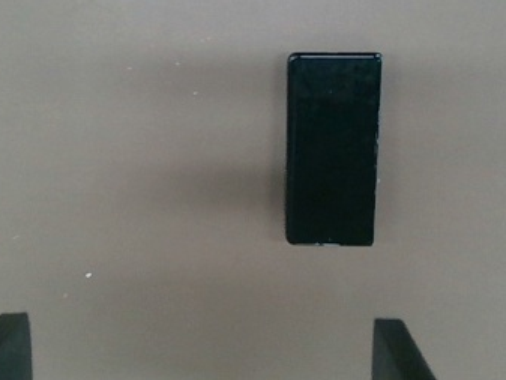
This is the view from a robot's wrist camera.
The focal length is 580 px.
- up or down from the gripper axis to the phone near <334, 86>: up
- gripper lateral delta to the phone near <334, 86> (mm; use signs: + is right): 81
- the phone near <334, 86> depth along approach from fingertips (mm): 287
